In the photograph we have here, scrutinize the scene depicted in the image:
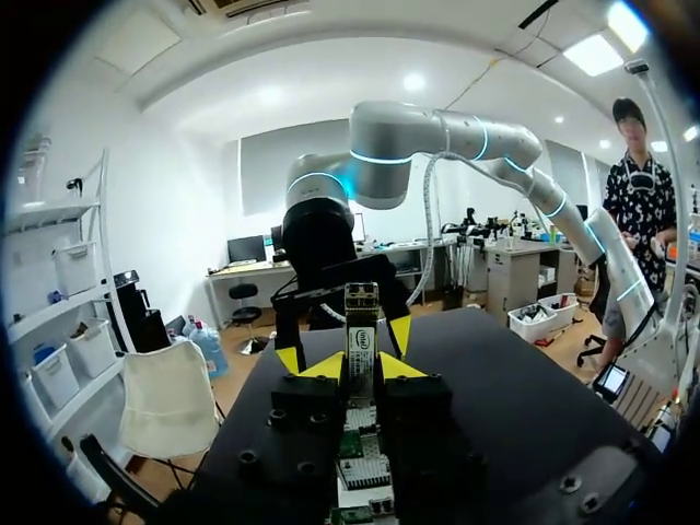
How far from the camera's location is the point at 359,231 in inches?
111.78

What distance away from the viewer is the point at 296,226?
19.8 cm

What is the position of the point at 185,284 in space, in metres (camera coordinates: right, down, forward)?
(-1.880, 0.185, 1.943)

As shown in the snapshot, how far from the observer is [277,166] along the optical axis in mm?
2773

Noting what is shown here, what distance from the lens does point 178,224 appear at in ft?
6.170

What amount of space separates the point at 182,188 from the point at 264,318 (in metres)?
1.933

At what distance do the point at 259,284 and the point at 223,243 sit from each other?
0.797 metres

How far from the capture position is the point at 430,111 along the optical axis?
0.943ft

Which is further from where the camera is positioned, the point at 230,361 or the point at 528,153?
the point at 230,361

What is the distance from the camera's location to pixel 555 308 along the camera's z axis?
1.631m

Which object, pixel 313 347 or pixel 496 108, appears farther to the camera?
pixel 496 108

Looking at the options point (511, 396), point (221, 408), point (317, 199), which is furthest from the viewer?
point (221, 408)

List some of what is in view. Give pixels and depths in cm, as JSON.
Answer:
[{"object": "optical module", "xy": [360, 316], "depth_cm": 10.1}]

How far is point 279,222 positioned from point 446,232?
2123 millimetres

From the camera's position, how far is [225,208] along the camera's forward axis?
2.854m

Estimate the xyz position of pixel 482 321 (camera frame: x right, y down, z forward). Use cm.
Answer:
(36.5, 16.0, 60.8)

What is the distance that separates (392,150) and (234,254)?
322.4cm

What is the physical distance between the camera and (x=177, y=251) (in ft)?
6.094
